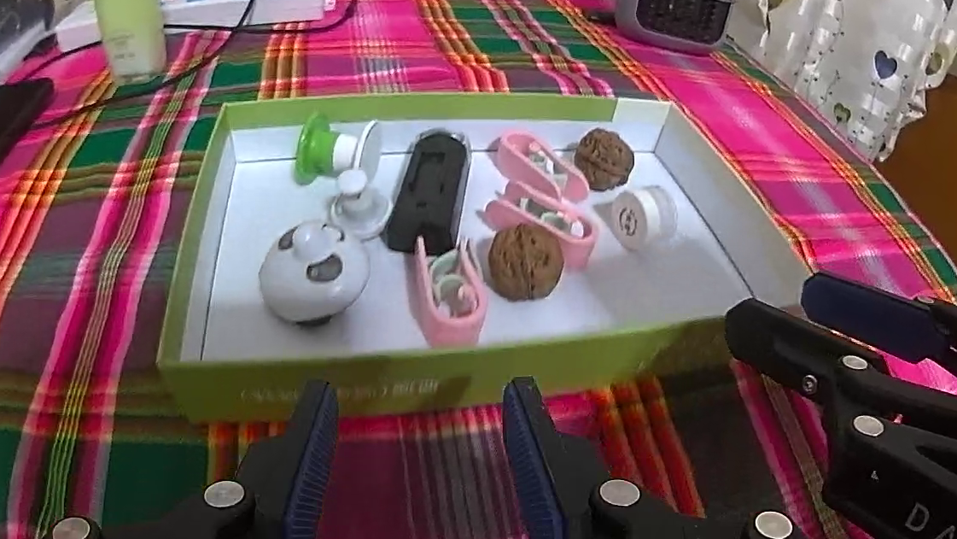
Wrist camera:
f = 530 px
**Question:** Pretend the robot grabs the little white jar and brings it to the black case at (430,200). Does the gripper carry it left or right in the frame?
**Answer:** Left.

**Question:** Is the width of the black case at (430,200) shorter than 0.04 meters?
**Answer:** Yes.

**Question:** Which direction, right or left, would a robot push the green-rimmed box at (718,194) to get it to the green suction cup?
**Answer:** Left.

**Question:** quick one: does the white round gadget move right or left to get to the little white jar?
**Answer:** Right.

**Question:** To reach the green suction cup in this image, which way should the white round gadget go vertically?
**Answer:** Up.

